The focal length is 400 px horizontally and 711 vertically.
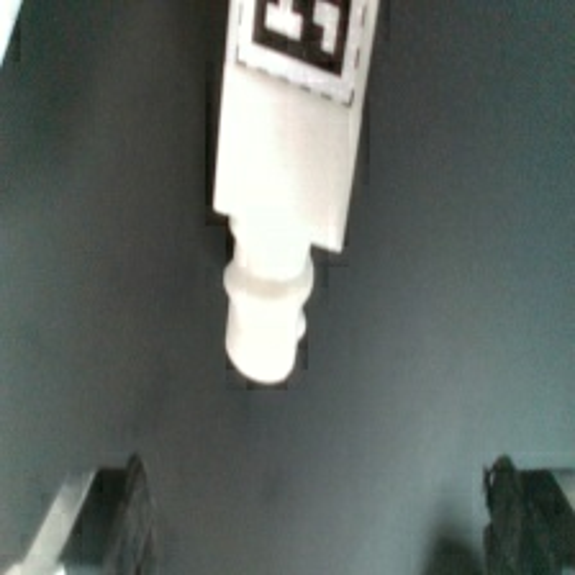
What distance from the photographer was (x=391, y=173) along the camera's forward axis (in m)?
0.12

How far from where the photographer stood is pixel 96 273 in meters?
0.12

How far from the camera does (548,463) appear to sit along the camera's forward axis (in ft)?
0.47

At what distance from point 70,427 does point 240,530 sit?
2.37 inches

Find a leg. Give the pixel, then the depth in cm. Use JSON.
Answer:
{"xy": [288, 142], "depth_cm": 9.1}

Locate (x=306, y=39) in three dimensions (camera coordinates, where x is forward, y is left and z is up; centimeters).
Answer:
(8.8, -0.3, 3.0)

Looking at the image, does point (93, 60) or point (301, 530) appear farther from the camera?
point (301, 530)

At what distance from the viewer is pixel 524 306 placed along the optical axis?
0.13 m

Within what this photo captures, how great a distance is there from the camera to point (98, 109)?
4.54 inches

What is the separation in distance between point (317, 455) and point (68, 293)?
0.280ft

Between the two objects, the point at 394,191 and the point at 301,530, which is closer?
the point at 394,191

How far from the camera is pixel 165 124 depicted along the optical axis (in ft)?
0.38

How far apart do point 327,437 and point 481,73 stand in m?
0.08

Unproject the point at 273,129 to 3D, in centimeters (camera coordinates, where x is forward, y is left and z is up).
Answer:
(9.1, 0.4, 1.9)

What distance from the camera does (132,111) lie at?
11.6 centimetres

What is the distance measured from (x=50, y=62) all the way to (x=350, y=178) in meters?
0.09

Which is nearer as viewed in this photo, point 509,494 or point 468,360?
point 509,494

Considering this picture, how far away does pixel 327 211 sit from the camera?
94mm
